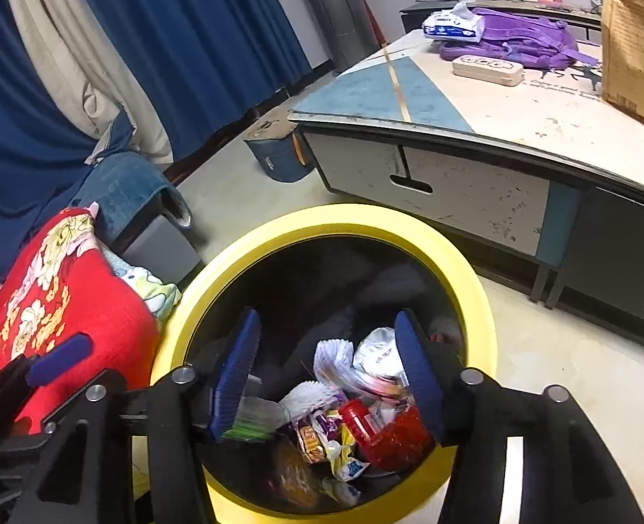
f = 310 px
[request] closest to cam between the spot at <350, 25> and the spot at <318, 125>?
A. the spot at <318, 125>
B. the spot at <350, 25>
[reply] A.
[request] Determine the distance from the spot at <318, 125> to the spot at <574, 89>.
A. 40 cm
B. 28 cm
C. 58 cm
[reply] C.
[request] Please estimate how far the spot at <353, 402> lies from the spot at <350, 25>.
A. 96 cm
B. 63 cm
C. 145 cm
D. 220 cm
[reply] D.
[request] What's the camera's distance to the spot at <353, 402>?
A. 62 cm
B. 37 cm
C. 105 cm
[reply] B.
